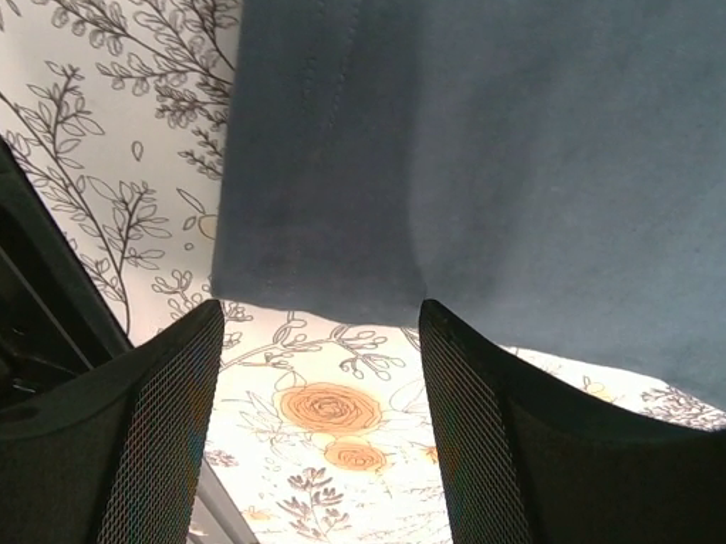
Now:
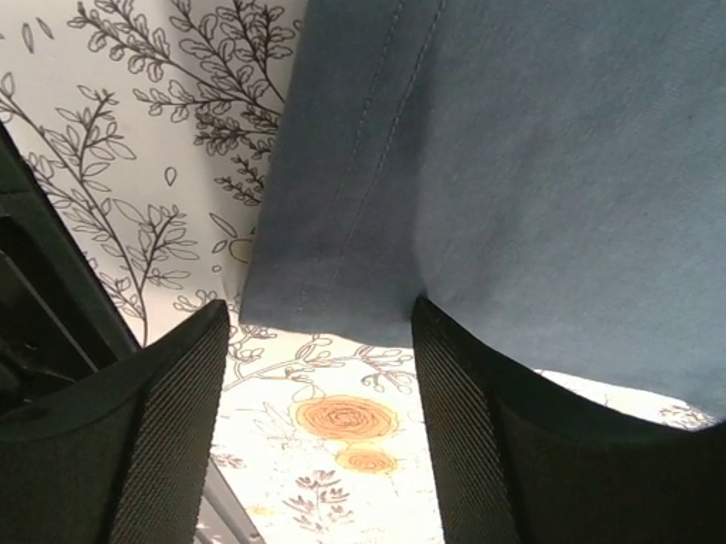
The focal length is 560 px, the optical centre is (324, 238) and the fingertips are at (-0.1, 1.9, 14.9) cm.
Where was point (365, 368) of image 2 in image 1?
[342, 352]
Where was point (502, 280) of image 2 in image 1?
[464, 249]
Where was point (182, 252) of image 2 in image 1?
[155, 229]
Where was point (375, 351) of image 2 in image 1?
[350, 333]
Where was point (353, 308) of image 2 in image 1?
[321, 281]
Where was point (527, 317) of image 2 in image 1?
[494, 289]
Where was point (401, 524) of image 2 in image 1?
[397, 529]
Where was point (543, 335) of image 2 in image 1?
[512, 309]
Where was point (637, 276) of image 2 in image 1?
[596, 241]
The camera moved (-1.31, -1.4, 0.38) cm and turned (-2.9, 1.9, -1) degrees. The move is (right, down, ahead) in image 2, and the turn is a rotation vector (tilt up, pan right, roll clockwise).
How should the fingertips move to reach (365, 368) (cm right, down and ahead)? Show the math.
In image 1: (342, 352)
Lens distortion: small
Without the rotation = (342, 352) rotated by (2.9, -1.9, 1) degrees = (322, 323)
Parallax in y = 323 − 368 = -45 px
Pixels from centre = 323 − 238 = 85 px
Depth = (focal length × move down − pixels from centre × move ahead) / parallax = (560 × (-1.4) − 85 × 0.38) / (-45) = (-784 − 32.3) / (-45) = -816.3 / (-45) = 18.1 cm
Right of the camera = (x − centre x) × depth / focal length = (365 − 324) × 18.1 / 560 = 1.3 cm
Down from the camera = (y − centre y) × depth / focal length = (368 − 238) × 18.1 / 560 = 4.2 cm
From the fingertips = (right, down, depth) − fingertips = (1.3, 4.2, 18.1) − (-0.1, 1.9, 14.9) = (1.4, 2.3, 3.2) cm
Would the fingertips close on that exact spot? no
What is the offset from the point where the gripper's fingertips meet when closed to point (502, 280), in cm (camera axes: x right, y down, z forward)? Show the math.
In image 1: (464, 249)
Lens distortion: small
Without the rotation = (464, 249) rotated by (2.9, -1.9, 1) degrees = (444, 223)
Parallax in x = 444 − 502 = -58 px
Pixels from centre = 444 − 324 = 120 px
Depth = (focal length × move right − pixels from centre × move ahead) / parallax = (560 × (-1.31) − 120 × 0.38) / (-58) = (-733.6 − 45.6) / (-58) = -779.2 / (-58) = 13.4 cm
Right of the camera = (x − centre x) × depth / focal length = (502 − 324) × 13.4 / 560 = 4.3 cm
Down from the camera = (y − centre y) × depth / focal length = (280 − 238) × 13.4 / 560 = 1.0 cm
From the fingertips = (right, down, depth) − fingertips = (4.3, 1.0, 13.4) − (-0.1, 1.9, 14.9) = (4.4, -0.9, -1.5) cm
Would the fingertips close on that exact spot? maybe
